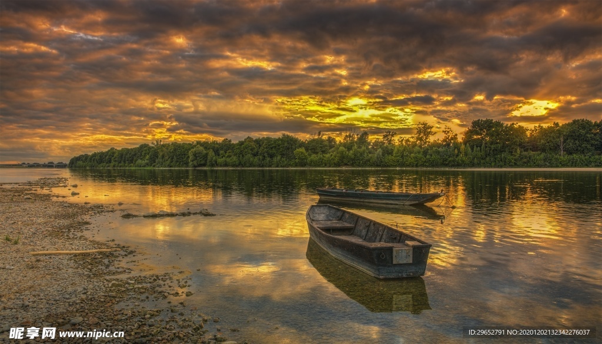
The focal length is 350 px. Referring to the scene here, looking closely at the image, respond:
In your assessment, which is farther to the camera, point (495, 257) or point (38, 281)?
point (495, 257)

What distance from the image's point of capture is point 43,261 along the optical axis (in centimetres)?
1544

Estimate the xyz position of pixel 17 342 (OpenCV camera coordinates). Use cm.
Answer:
(-676, 406, 826)

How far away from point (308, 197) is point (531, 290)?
34.6 meters

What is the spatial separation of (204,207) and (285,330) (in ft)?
95.1

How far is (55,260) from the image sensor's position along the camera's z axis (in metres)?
15.9

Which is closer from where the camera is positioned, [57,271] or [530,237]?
[57,271]

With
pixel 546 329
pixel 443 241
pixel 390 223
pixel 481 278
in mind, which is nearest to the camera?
pixel 546 329

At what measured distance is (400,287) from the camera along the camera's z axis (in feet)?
43.6

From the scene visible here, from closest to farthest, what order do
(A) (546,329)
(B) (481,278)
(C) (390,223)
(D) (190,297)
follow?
(A) (546,329)
(D) (190,297)
(B) (481,278)
(C) (390,223)

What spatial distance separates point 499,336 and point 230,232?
1747 cm

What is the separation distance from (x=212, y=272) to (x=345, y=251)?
600 cm

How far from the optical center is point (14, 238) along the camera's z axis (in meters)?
19.8

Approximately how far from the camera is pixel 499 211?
107ft

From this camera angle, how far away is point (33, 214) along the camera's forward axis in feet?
97.5

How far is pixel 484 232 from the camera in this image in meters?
23.3

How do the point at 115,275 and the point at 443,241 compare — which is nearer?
the point at 115,275

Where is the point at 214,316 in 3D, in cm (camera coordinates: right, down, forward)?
(-267, 443, 1066)

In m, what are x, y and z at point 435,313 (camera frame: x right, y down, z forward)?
(4.36, 4.57, 11.17)

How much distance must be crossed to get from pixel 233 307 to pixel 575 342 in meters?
9.84

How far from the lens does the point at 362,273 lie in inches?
584

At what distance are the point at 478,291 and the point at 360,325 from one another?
18.1ft

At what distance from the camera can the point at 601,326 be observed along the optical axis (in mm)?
10148
